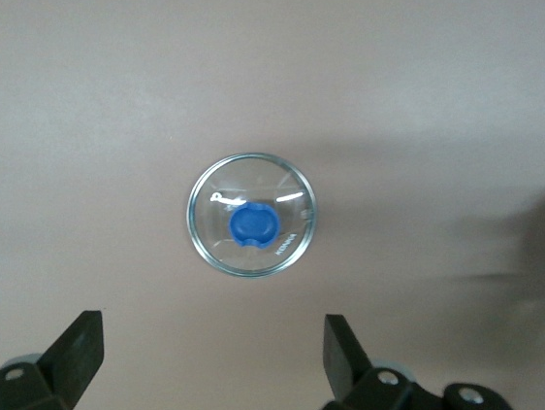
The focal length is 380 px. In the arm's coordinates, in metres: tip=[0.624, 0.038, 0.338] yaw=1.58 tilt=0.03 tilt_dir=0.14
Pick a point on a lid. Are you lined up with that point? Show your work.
Lid: pixel (246, 227)
Going straight down, the gripper lands at: (229, 209)
Gap right in the image ~ 0.022 m
Gap up in the image ~ -0.015 m
Image right, in the arm's axes = (cos(yaw), sin(yaw)) = (cos(1.58), sin(1.58)) = (-0.009, 1.000)
Image up, in the arm's axes = (-sin(yaw), cos(yaw)) = (-1.000, -0.009)
Move = gap right * image right + gap up * image up = 0.022 * (-0.009, 1.000) + (-0.015) * (-1.000, -0.009) = (0.015, 0.022) m
New position = tip + move = (0.624, 0.038) + (0.015, 0.022) = (0.639, 0.060) m
Distance to move = sqrt(0.015**2 + 0.022**2) = 0.027 m
Lined up (within 0.02 m)? 0.027 >= 0.02, so no
